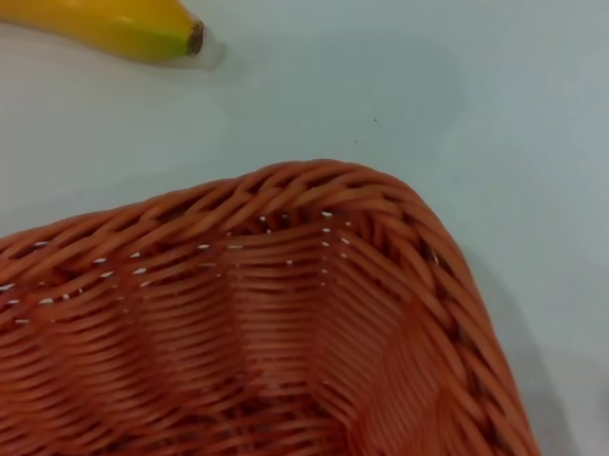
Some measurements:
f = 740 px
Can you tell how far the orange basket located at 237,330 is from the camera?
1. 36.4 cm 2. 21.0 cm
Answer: 2
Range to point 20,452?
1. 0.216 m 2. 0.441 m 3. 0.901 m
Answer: 1
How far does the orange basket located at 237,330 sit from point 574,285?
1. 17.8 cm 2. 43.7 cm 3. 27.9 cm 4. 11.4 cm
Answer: 4
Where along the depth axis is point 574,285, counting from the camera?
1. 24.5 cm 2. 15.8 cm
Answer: 1
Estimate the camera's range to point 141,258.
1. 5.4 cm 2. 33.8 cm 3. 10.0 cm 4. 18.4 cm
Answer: 4
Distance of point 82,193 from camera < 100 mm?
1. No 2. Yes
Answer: 1
